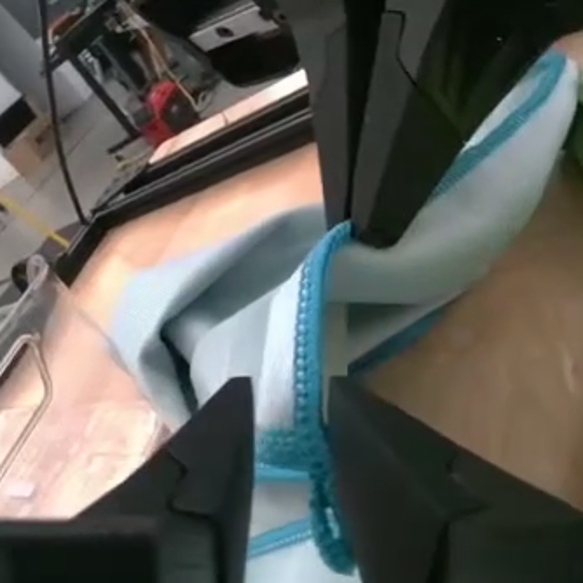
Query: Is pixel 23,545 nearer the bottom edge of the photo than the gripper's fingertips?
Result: Yes.
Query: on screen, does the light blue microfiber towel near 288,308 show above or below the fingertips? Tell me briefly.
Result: The light blue microfiber towel near 288,308 appears above the fingertips in the picture.
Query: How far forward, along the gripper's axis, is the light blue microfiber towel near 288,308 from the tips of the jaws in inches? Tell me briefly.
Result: About 0.9 inches along the axis.
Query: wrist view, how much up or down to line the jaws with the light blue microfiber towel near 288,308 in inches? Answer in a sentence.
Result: Offset is 0.5 inches up.
